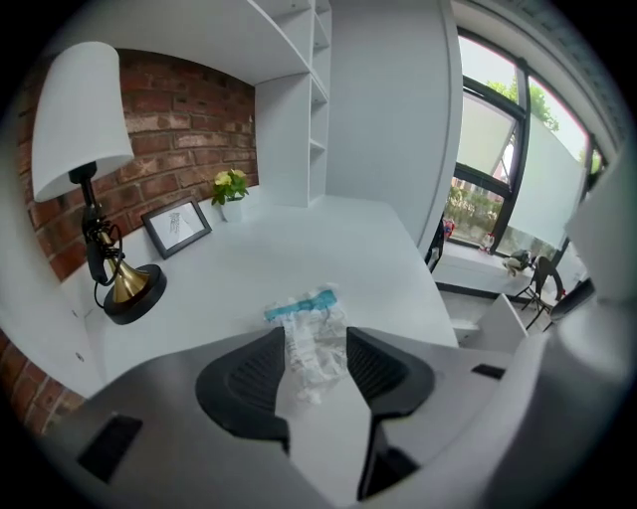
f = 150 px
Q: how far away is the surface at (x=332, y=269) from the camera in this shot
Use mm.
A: 270
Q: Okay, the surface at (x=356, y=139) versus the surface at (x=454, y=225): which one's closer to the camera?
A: surface at (x=356, y=139)
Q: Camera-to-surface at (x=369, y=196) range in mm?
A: 1025
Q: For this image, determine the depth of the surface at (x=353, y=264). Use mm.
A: 284
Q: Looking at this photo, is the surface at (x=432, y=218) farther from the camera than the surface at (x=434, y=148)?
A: yes
